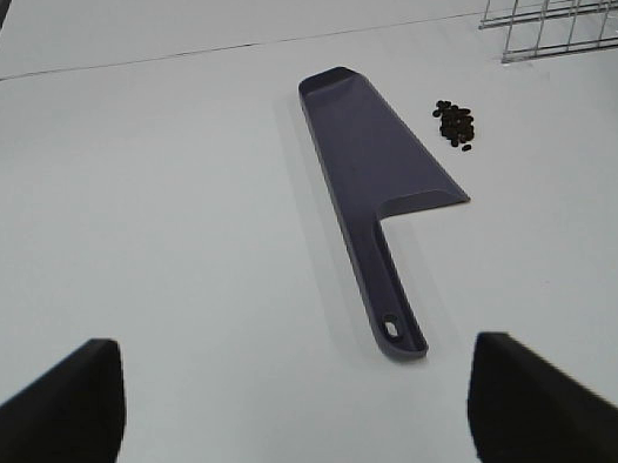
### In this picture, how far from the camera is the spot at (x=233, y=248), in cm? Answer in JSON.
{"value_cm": 47.1}

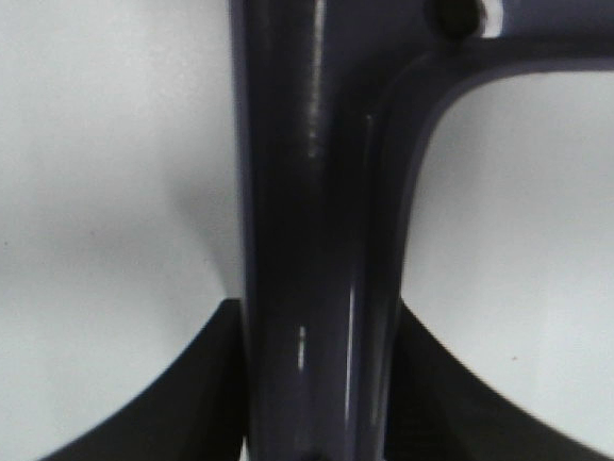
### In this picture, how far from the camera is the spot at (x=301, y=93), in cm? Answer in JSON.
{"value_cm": 9.6}

